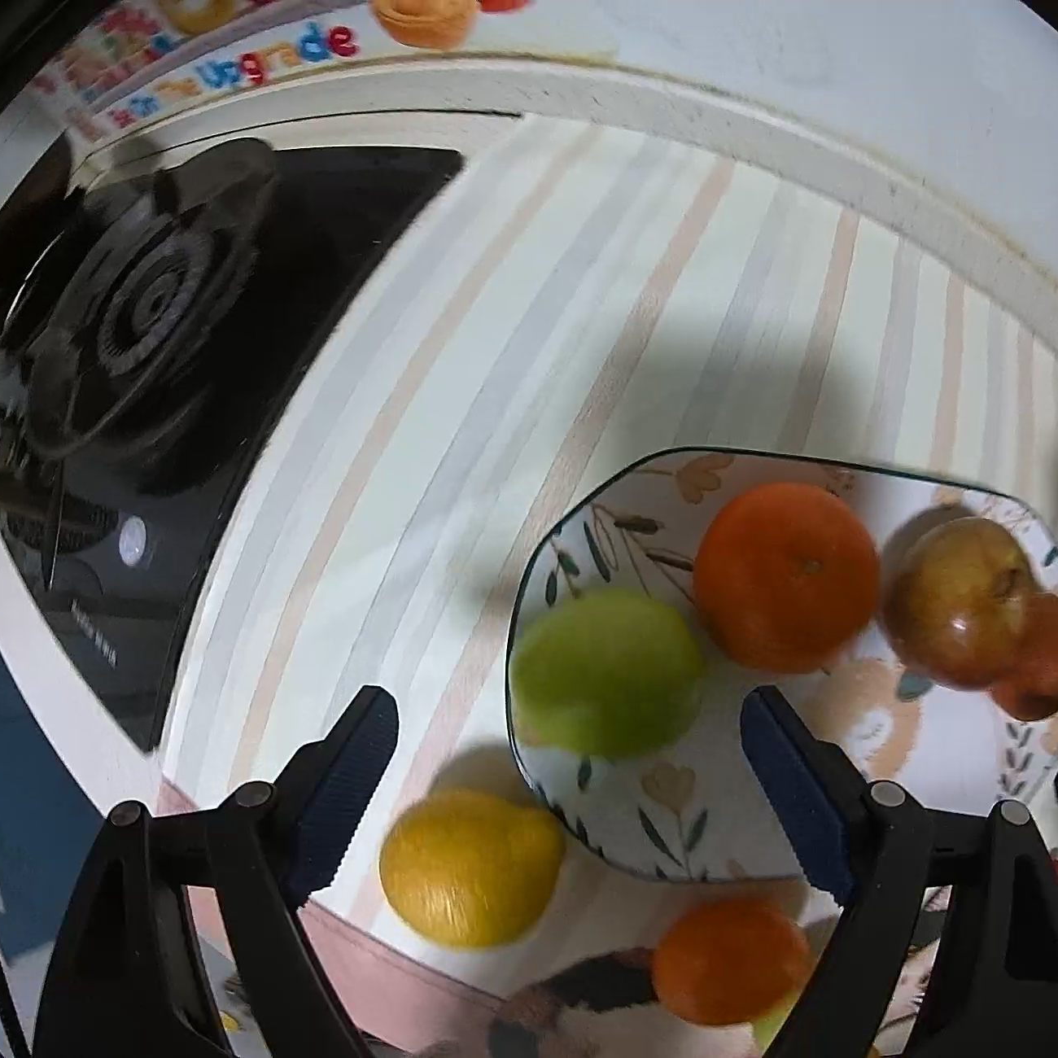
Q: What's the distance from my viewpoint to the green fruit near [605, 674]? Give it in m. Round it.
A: 0.13
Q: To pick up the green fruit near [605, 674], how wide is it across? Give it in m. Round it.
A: 0.06
